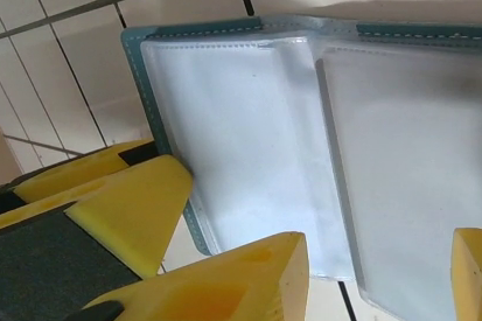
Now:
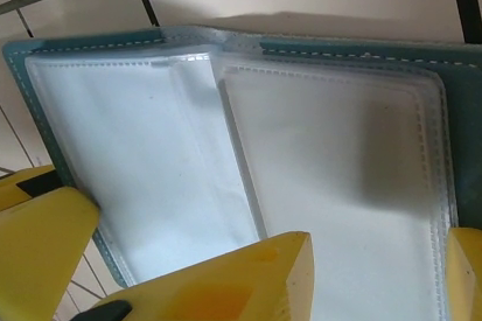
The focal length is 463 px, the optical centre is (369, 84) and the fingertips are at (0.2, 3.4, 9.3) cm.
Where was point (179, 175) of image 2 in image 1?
[270, 146]
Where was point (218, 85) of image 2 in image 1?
[316, 65]
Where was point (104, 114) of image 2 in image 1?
[208, 91]
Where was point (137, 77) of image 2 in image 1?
[242, 58]
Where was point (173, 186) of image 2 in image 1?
[263, 156]
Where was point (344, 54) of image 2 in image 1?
[434, 35]
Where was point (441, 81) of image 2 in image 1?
out of view
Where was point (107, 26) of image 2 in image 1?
[209, 15]
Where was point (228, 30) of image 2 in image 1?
[324, 17]
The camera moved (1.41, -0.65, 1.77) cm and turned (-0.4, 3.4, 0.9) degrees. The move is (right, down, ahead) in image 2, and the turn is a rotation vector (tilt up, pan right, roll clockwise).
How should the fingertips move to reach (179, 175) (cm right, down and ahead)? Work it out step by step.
Same point in image 1: (270, 146)
Lens distortion: small
Corrected for the turn = (270, 146) rotated by (0.4, -3.4, -0.9) degrees = (242, 145)
Shift in x = 242 - 179 = 63 px
Pixels from centre = 242 - 369 = -127 px
Depth = (focal length × move right - pixels from centre × move ahead) / shift = (463 × 1.41 - (-127) × 1.77) / 63 = (652.83 - (-224.79)) / 63 = 877.62 / 63 = 13.9 cm
Right of the camera = (x - centre x) × depth / focal length = (179 - 369) × 13.9 / 463 = -5.7 cm
Down from the camera = (y - centre y) × depth / focal length = (175 - 84) × 13.9 / 463 = 2.7 cm
Offset = (right, down, depth) - fingertips = (-5.7, 2.7, 13.9) - (0.2, 3.4, 9.3) = (-5.9, -0.7, 4.6) cm
Is that point where the fingertips would close? no
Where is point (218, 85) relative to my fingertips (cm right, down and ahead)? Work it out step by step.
Same point in image 1: (316, 65)
Lens distortion: small
Corrected for the turn = (316, 65) rotated by (0.4, -3.4, -0.9) degrees = (288, 63)
Shift in x = 288 - 218 = 70 px
Pixels from centre = 288 - 369 = -81 px
Depth = (focal length × move right - pixels from centre × move ahead) / shift = (463 × 1.41 - (-81) × 1.77) / 70 = (652.83 - (-143.37)) / 70 = 796.2 / 70 = 11.4 cm
Right of the camera = (x - centre x) × depth / focal length = (218 - 369) × 11.4 / 463 = -3.7 cm
Down from the camera = (y - centre y) × depth / focal length = (85 - 84) × 11.4 / 463 = 0.0 cm
Offset = (right, down, depth) - fingertips = (-3.7, 0.0, 11.4) - (0.2, 3.4, 9.3) = (-3.9, -3.4, 2.1) cm
Is that point where the fingertips would close? no
